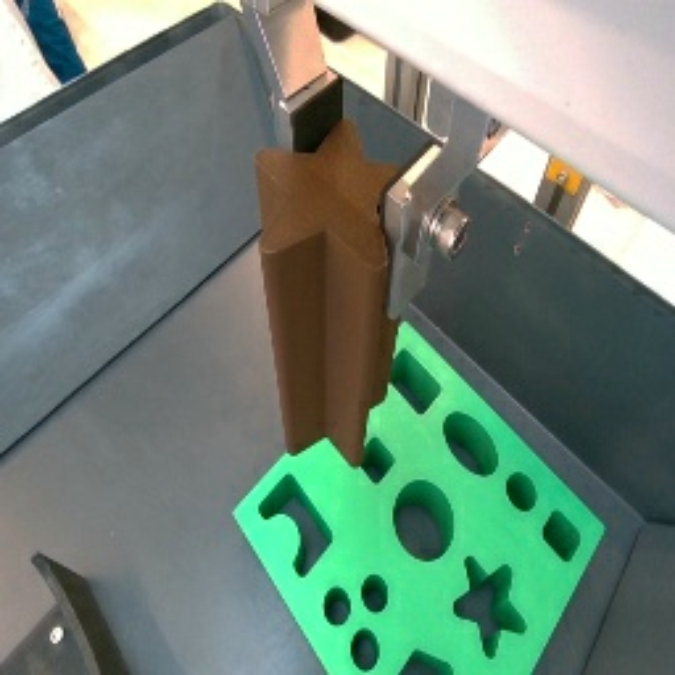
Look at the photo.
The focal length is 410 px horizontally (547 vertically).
(1) Is the point at [164, 307] or is the point at [552, 423] the farther one from the camera?
[A] the point at [164, 307]
[B] the point at [552, 423]
Solution: [A]
(2) Report the depth value at the point at [362, 388].
[A] 0.143 m
[B] 0.087 m
Solution: [A]
(3) Determine whether the point at [133, 249] or the point at [631, 644] is closer to the camera.
[A] the point at [631, 644]
[B] the point at [133, 249]
Solution: [A]
(4) closer one? the point at [217, 636] / the point at [560, 410]
[A] the point at [560, 410]
[B] the point at [217, 636]
Solution: [B]
(5) Determine the distance from the point at [552, 423] to the point at [133, 249].
[A] 0.244 m
[B] 0.503 m
Solution: [B]
